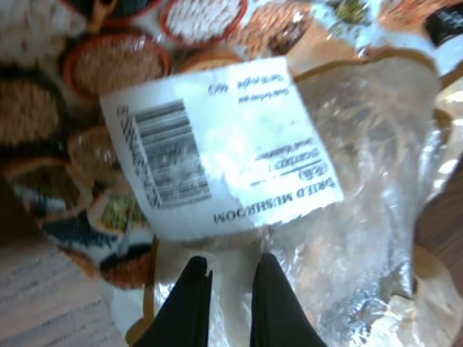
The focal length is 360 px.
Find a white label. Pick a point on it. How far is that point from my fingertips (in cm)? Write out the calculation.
Where the fingertips would meet: at (210, 276), depth: about 9.5 cm
White label: at (226, 163), depth: about 8.7 cm
Forward = object depth - fingertip depth = 8.7 - 9.5 = -0.8 cm
Right of the fingertips: about 0.4 cm
Down from the fingertips: about -3.0 cm
Total distance = sqrt(forward^2 + right^2 + down^2) = sqrt((-0.8)^2 + 0.4^2 + (-3.0)^2) = 3.1 cm
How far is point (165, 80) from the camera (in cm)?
8.1
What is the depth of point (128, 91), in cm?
8.1
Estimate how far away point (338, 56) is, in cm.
10.0
